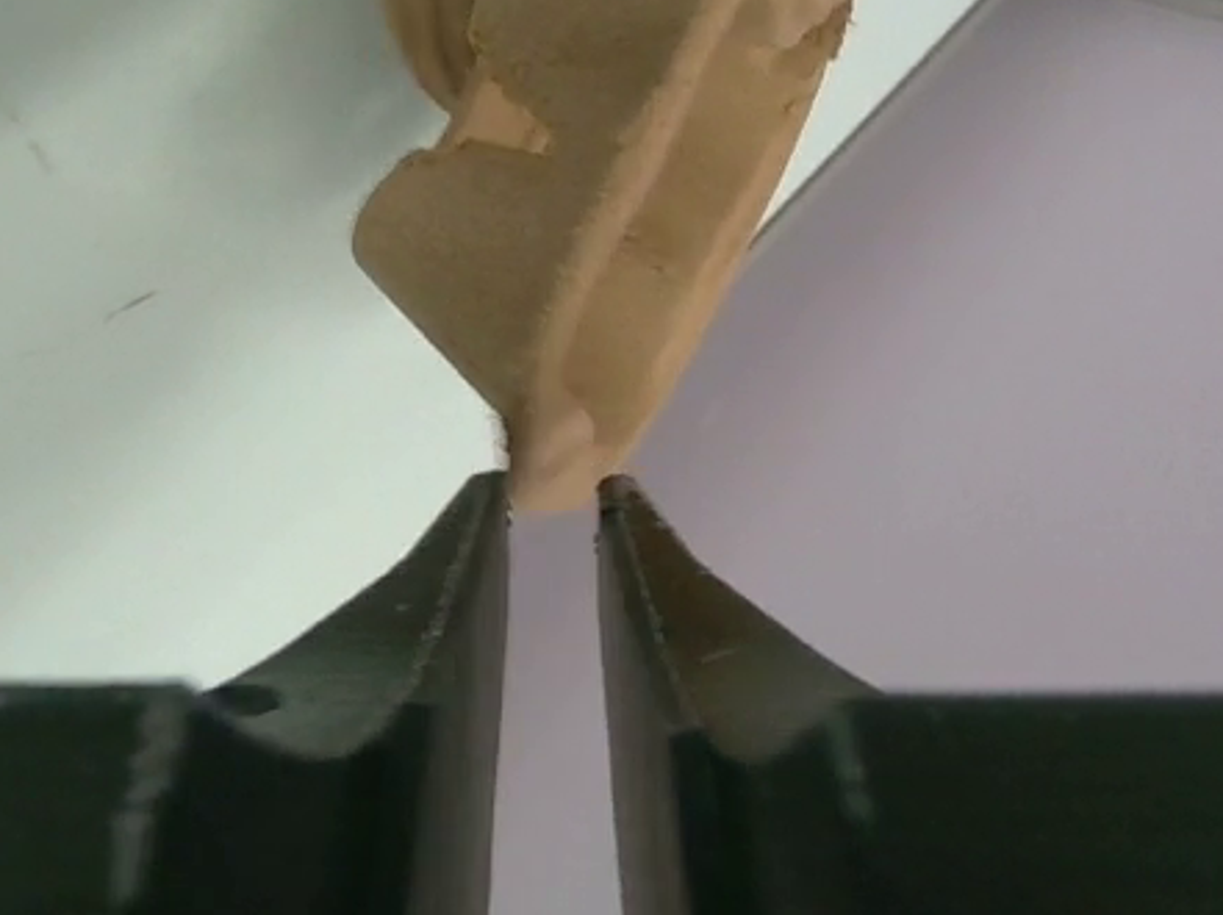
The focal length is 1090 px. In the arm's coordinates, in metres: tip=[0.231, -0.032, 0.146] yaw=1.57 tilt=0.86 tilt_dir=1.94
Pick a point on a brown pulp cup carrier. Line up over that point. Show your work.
Brown pulp cup carrier: at (630, 23)
Spot straight below the gripper: (82, 193)
Offset right in the picture: about 0.037 m
Offset up in the picture: about 0.051 m
Picture right, in the arm's axes = (cos(yaw), sin(yaw)) = (cos(1.57), sin(1.57)) = (0.001, 1.000)
Picture up, in the arm's axes = (-sin(yaw), cos(yaw)) = (-1.000, 0.001)
Move = offset right * picture right + offset up * picture up = 0.037 * (0.001, 1.000) + 0.051 * (-1.000, 0.001) = (-0.051, 0.037) m
New position = tip + move = (0.231, -0.032) + (-0.051, 0.037) = (0.180, 0.005) m
Length of the move = sqrt((-0.051)^2 + 0.037^2) = 0.063 m
Lined up to begin with (within 0.02 m)? 0.063 >= 0.02, so no
